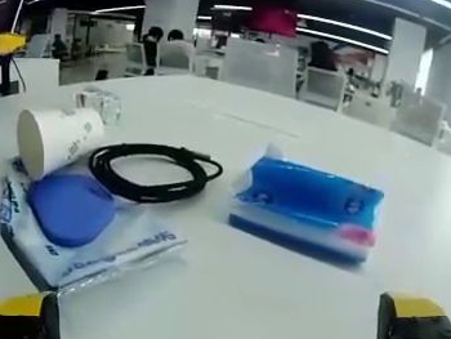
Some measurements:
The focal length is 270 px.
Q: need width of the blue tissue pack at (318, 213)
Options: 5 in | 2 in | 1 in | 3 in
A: 3 in
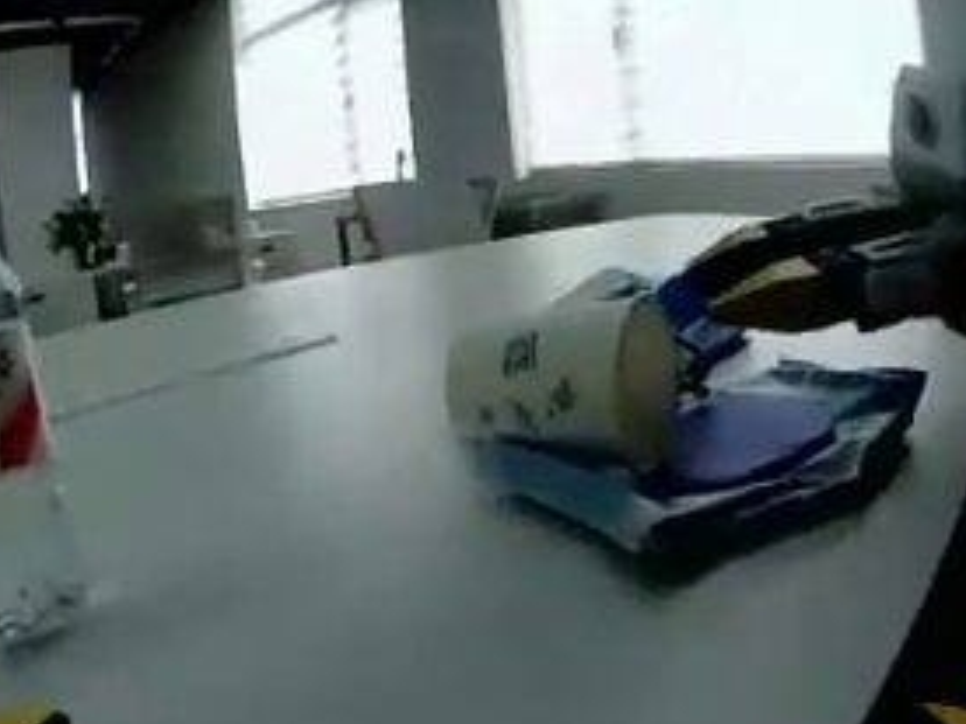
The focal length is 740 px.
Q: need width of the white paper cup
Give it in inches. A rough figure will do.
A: 2 in.
